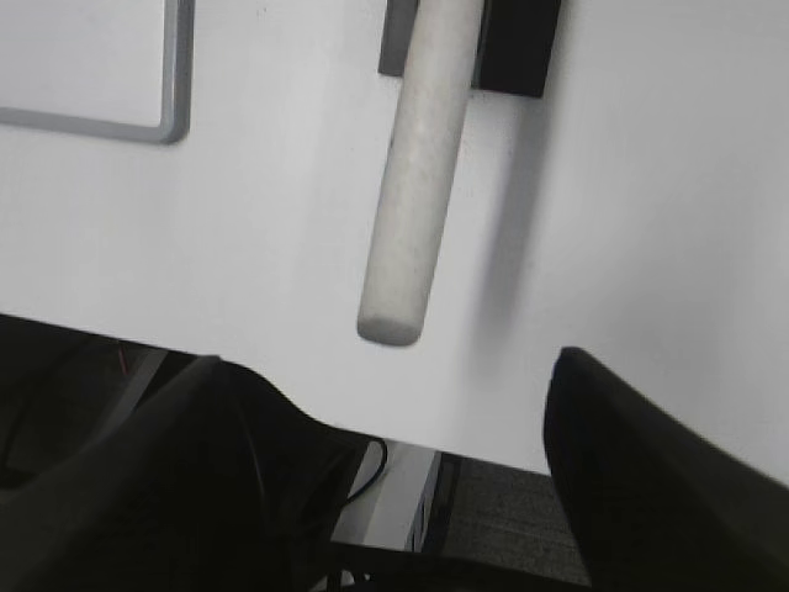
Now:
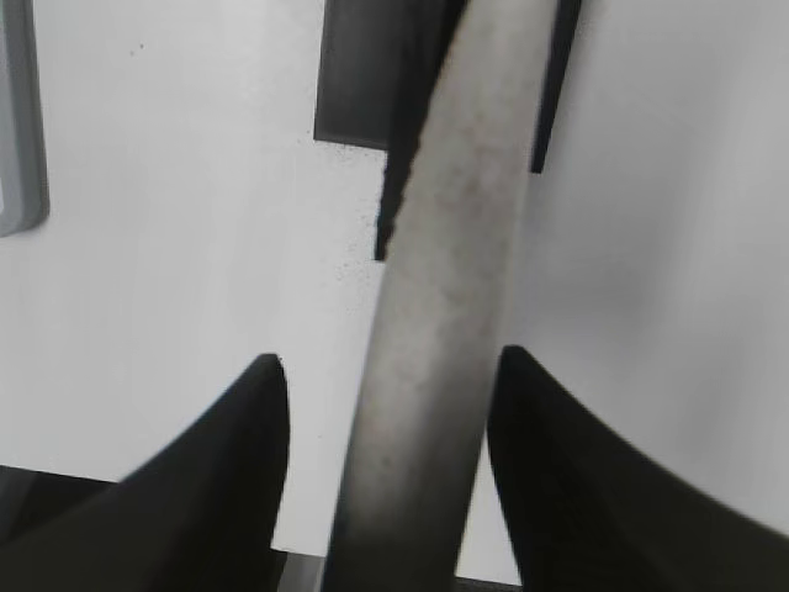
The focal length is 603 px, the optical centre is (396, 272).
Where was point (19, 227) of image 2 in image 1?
[168, 137]
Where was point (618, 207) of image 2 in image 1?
[602, 131]
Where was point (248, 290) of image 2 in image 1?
[323, 194]
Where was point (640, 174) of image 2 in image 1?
[618, 105]
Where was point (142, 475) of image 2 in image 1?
on the gripper
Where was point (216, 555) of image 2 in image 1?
on the gripper
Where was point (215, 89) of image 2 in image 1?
[313, 40]
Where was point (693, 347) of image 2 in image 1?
[668, 249]
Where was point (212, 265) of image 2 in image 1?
[298, 173]
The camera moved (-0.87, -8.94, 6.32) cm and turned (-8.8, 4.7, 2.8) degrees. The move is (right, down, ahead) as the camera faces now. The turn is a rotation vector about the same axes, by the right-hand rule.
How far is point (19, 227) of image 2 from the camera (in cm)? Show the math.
In image 1: (168, 137)
Lens distortion: small
Corrected for the turn = (168, 137) rotated by (8.8, -4.7, -2.8) degrees = (87, 42)
Parallax in y = 42 - 227 = -185 px
Pixels from centre = 42 - 272 = -230 px
Depth = (focal length · move down - pixels from centre · move ahead) / parallax = (603 · (-8.94) - (-230) · 6.32) / (-185) = (-5390.82 - (-1453.6)) / (-185) = -3937.22 / (-185) = 21.3 cm
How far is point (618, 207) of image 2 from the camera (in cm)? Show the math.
In image 1: (602, 131)
Lens distortion: small
Corrected for the turn = (602, 131) rotated by (8.8, -4.7, -2.8) degrees = (547, 24)
Parallax in y = 24 - 207 = -183 px
Pixels from centre = 24 - 272 = -248 px
Depth = (focal length · move down - pixels from centre · move ahead) / parallax = (603 · (-8.94) - (-248) · 6.32) / (-183) = (-5390.82 - (-1567.36)) / (-183) = -3823.46 / (-183) = 20.9 cm
